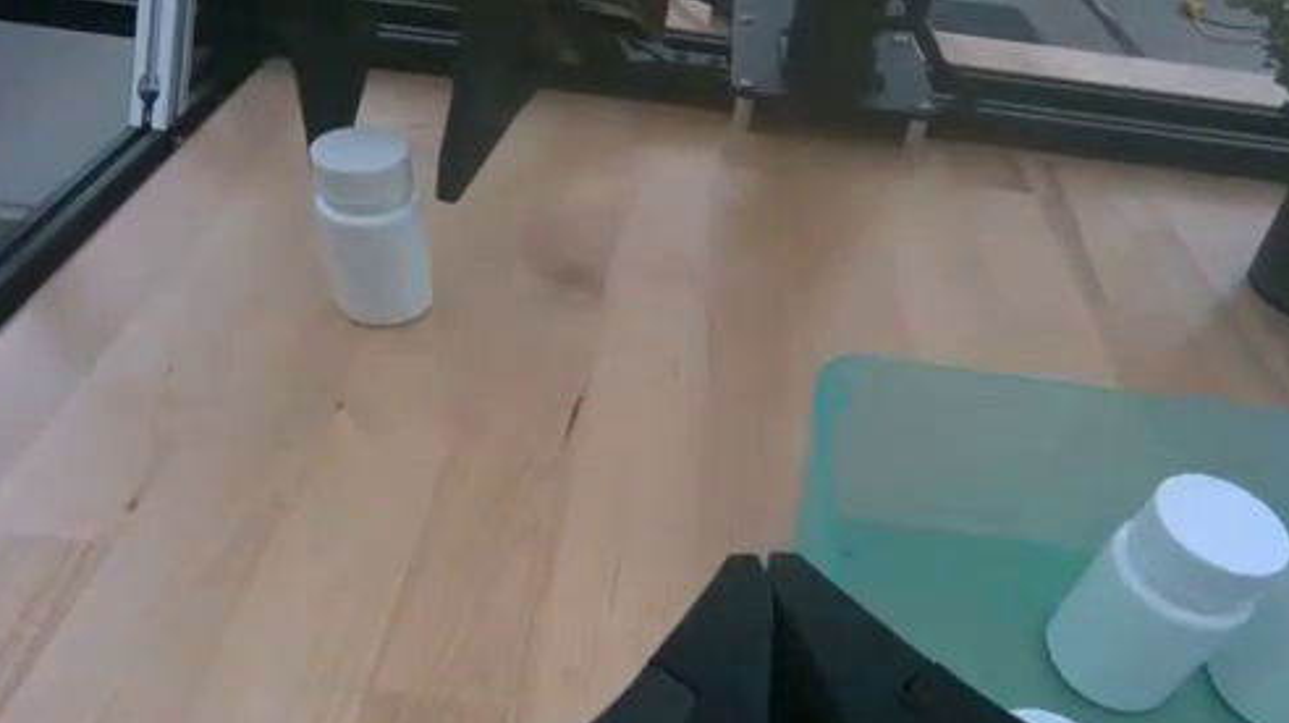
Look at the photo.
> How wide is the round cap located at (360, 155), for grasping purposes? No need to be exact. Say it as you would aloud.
Three centimetres
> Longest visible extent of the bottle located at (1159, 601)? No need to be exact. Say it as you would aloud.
Eight centimetres
